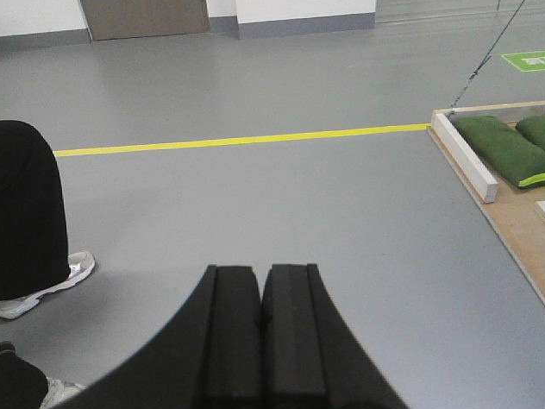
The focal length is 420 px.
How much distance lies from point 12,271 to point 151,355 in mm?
1232

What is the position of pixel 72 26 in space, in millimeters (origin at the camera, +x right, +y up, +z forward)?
(-1536, 1366, 3207)

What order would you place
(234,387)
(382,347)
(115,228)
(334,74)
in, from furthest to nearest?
1. (334,74)
2. (115,228)
3. (382,347)
4. (234,387)

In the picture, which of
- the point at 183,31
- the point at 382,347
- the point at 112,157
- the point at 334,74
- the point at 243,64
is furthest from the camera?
the point at 183,31

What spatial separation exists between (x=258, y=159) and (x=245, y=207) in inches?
12.52

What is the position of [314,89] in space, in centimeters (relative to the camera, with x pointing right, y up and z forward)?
(22.4, 61.8, 227.0)

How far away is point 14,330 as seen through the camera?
3.917ft

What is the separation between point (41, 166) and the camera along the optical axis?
1.084 metres

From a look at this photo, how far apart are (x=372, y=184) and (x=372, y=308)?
556 millimetres

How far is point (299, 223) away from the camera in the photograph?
144.0cm

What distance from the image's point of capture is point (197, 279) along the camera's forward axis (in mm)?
1235

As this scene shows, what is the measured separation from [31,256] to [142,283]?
0.309 metres

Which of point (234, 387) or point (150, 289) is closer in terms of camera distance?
point (234, 387)

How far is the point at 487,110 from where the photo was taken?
176.1 centimetres

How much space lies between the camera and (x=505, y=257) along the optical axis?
1259 mm

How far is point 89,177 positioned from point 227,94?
0.888 meters

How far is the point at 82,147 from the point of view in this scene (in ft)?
6.443

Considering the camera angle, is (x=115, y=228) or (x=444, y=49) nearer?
(x=115, y=228)

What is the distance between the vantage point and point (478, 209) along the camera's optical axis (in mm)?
1425

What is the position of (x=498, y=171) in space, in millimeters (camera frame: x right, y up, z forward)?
(793, 118, 1530)

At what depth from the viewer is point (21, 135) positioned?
1.035 metres

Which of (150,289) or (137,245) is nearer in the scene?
(150,289)

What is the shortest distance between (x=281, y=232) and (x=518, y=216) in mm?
740
